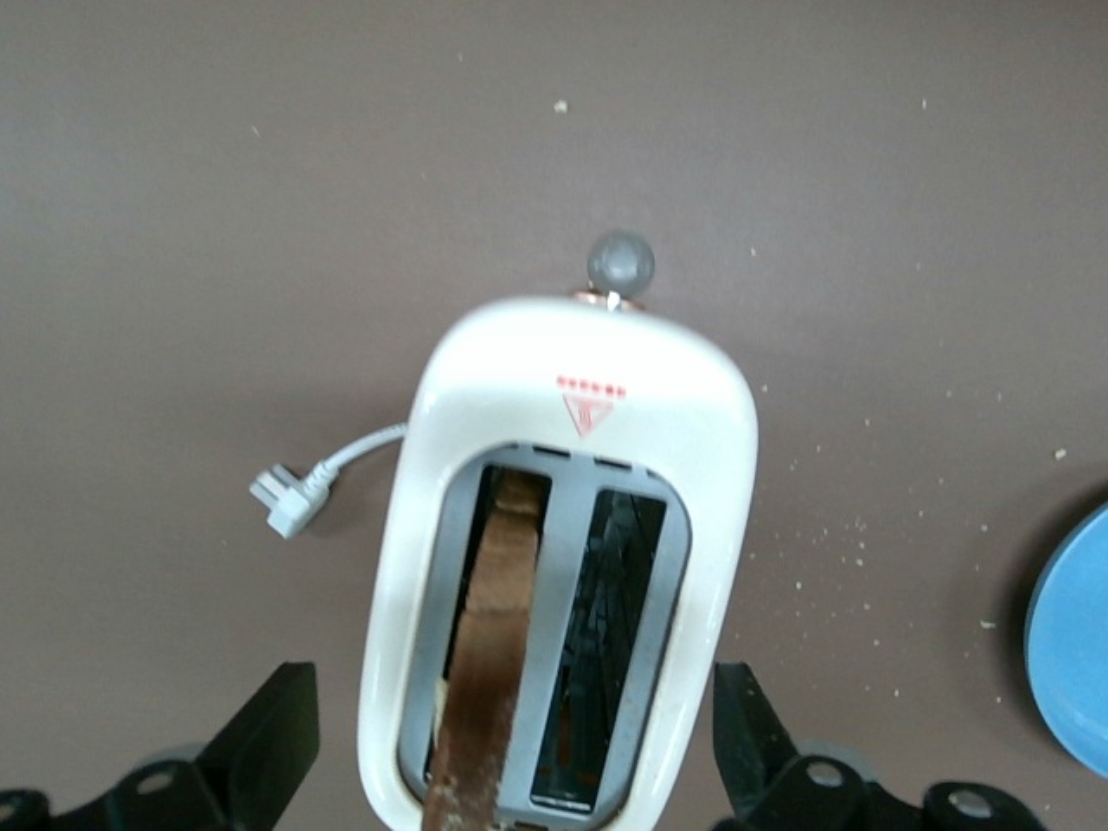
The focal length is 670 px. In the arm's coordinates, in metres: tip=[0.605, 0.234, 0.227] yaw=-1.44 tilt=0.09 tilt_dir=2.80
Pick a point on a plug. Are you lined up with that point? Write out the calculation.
Plug: at (295, 501)
Where the gripper would land: (524, 640)
Offset right in the image ≈ -0.148 m
Offset up in the image ≈ -0.016 m (as if seen from straight overhead; perspective puts the point's pixel above the landing spot)
Image right, in the arm's axes = (cos(yaw), sin(yaw)) = (cos(-1.44), sin(-1.44)) = (0.130, -0.991)
Image up, in the arm's axes = (-sin(yaw), cos(yaw)) = (0.991, 0.130)
Move = offset right × image right + offset up × image up = -0.148 × (0.130, -0.991) + (-0.016) × (0.991, 0.130) = (-0.035, 0.145) m
Goal = tip + move = (0.605, 0.234) + (-0.035, 0.145) = (0.570, 0.379) m
Distance to move = √((-0.035)² + 0.145²) = 0.149 m
Lined up (within 0.02 m)? 0.149 ≥ 0.02, so no
